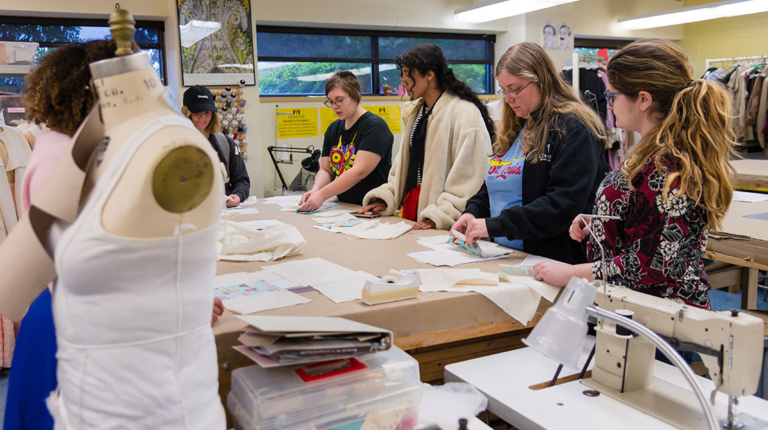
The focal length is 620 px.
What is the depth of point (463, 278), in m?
1.80
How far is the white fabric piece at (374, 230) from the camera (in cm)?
261.9
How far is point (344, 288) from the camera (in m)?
1.73
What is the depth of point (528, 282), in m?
1.79
